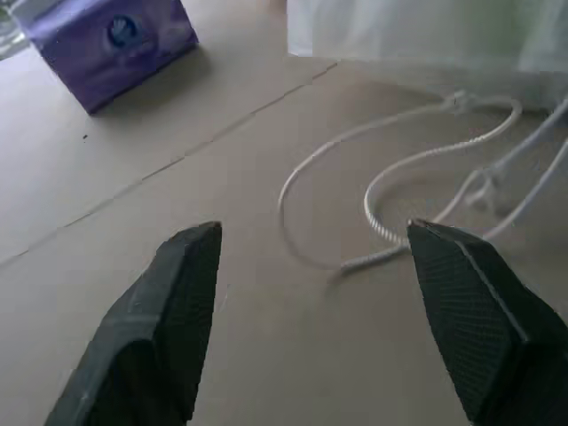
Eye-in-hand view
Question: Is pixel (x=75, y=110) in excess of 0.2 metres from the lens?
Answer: yep

